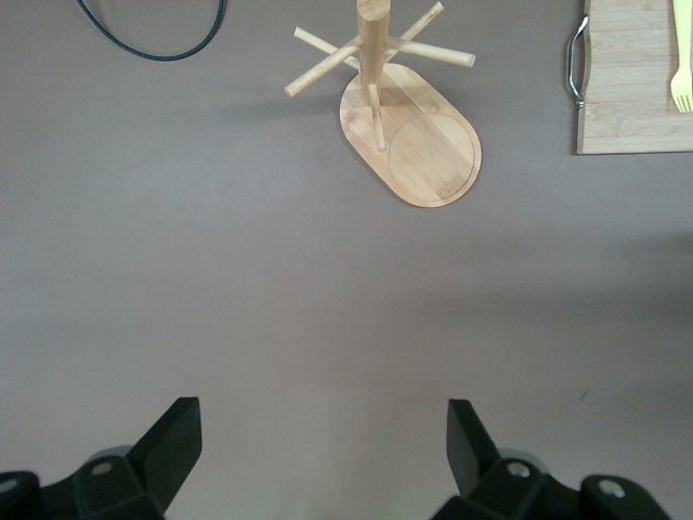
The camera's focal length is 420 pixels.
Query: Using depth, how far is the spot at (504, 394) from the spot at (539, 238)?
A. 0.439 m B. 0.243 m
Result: B. 0.243 m
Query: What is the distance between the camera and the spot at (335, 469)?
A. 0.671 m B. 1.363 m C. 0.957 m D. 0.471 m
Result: A. 0.671 m
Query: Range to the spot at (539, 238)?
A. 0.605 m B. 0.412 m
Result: A. 0.605 m
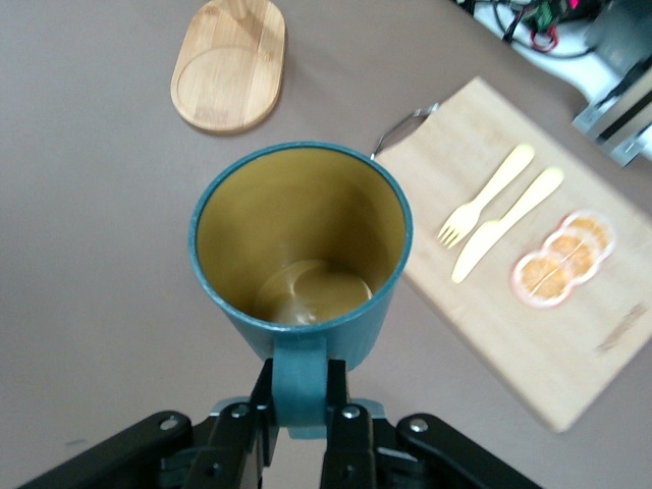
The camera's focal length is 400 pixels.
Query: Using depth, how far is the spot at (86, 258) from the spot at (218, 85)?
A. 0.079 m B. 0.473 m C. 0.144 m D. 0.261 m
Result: D. 0.261 m
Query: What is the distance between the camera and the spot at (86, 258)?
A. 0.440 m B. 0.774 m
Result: A. 0.440 m
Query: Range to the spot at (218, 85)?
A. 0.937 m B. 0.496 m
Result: B. 0.496 m
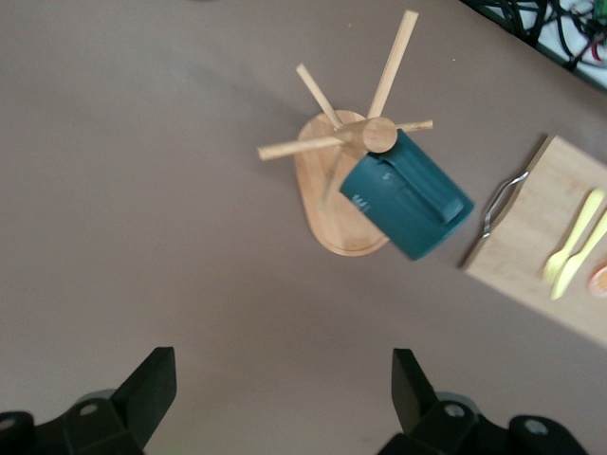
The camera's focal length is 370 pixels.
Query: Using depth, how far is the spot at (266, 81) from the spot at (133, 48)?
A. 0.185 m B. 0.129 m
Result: A. 0.185 m
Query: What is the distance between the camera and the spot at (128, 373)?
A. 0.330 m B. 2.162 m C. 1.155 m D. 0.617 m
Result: D. 0.617 m
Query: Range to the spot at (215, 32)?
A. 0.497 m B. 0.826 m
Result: A. 0.497 m
